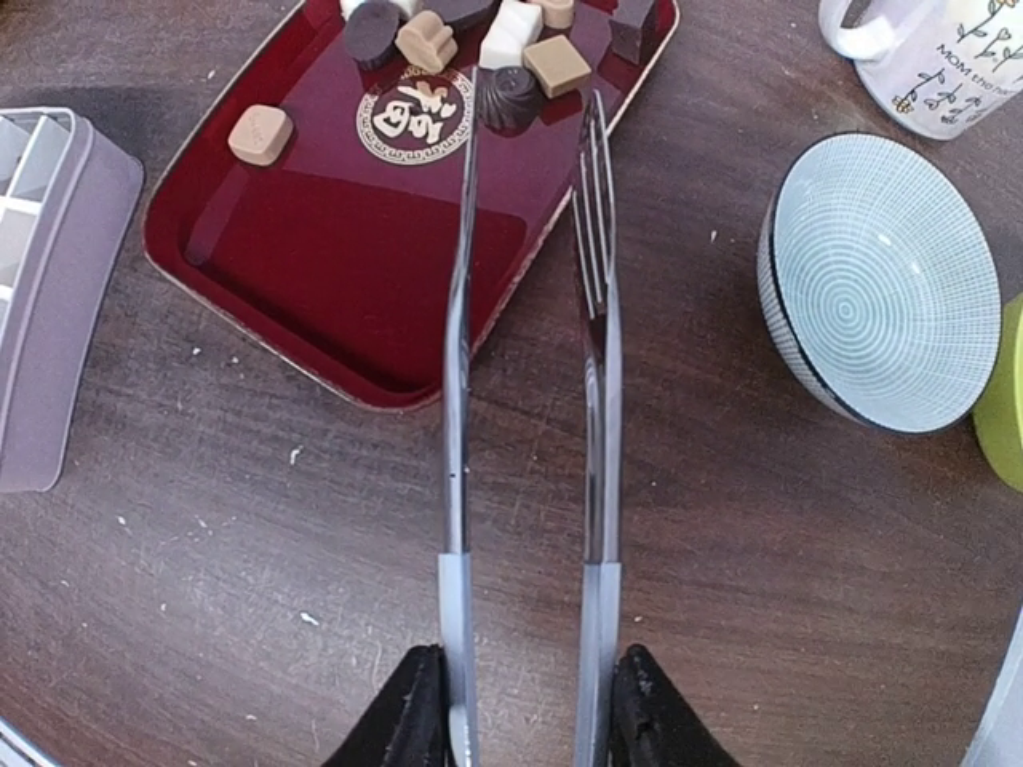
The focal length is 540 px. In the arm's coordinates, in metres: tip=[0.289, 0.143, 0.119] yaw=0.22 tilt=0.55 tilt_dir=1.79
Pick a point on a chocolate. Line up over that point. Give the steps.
Chocolate: pixel (371, 27)
Going straight down, the gripper lands at: (526, 560)
Error right in the image ~ -0.067 m
Error up in the image ~ 0.229 m
Image right, in the arm's axes = (cos(yaw), sin(yaw)) = (cos(0.22), sin(0.22)) = (0.976, 0.218)
Image up, in the arm's axes = (-sin(yaw), cos(yaw)) = (-0.218, 0.976)
Move = error right * image right + error up * image up = -0.067 * (0.976, 0.218) + 0.229 * (-0.218, 0.976) = (-0.115, 0.209) m
Goal = tip + move = (0.289, 0.143) + (-0.115, 0.209) = (0.174, 0.352) m
Length of the move = sqrt((-0.115)**2 + 0.209**2) = 0.239 m
Lined up before the move (within 0.02 m)? 0.239 >= 0.02, so no
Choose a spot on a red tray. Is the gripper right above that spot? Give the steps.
Red tray: pixel (322, 248)
Going straight down, the gripper lands at: (526, 560)
Error right in the image ~ -0.083 m
Error up in the image ~ 0.126 m
Image right, in the arm's axes = (cos(yaw), sin(yaw)) = (cos(0.22), sin(0.22)) = (0.976, 0.218)
Image up, in the arm's axes = (-sin(yaw), cos(yaw)) = (-0.218, 0.976)
Move = error right * image right + error up * image up = -0.083 * (0.976, 0.218) + 0.126 * (-0.218, 0.976) = (-0.108, 0.105) m
Goal = tip + move = (0.289, 0.143) + (-0.108, 0.105) = (0.181, 0.248) m
Length of the move = sqrt((-0.108)**2 + 0.105**2) = 0.151 m
Lined up (within 0.02 m)? 0.151 >= 0.02, so no
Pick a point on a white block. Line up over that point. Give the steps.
White block: pixel (499, 48)
Going straight down, the gripper lands at: (526, 560)
Error right in the image ~ -0.008 m
Error up in the image ~ 0.213 m
Image right, in the arm's axes = (cos(yaw), sin(yaw)) = (cos(0.22), sin(0.22)) = (0.976, 0.218)
Image up, in the arm's axes = (-sin(yaw), cos(yaw)) = (-0.218, 0.976)
Move = error right * image right + error up * image up = -0.008 * (0.976, 0.218) + 0.213 * (-0.218, 0.976) = (-0.054, 0.206) m
Goal = tip + move = (0.289, 0.143) + (-0.054, 0.206) = (0.235, 0.349) m
Length of the move = sqrt((-0.054)**2 + 0.206**2) = 0.213 m
Lined up before the move (within 0.02 m)? 0.213 >= 0.02, so no
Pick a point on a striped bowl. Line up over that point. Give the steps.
Striped bowl: pixel (875, 267)
Going straight down, the gripper lands at: (526, 560)
Error right in the image ~ 0.152 m
Error up in the image ~ 0.113 m
Image right, in the arm's axes = (cos(yaw), sin(yaw)) = (cos(0.22), sin(0.22)) = (0.976, 0.218)
Image up, in the arm's axes = (-sin(yaw), cos(yaw)) = (-0.218, 0.976)
Move = error right * image right + error up * image up = 0.152 * (0.976, 0.218) + 0.113 * (-0.218, 0.976) = (0.124, 0.143) m
Goal = tip + move = (0.289, 0.143) + (0.124, 0.143) = (0.413, 0.286) m
Length of the move = sqrt(0.124**2 + 0.143**2) = 0.189 m
Lined up before the move (within 0.02 m)? 0.189 >= 0.02, so no
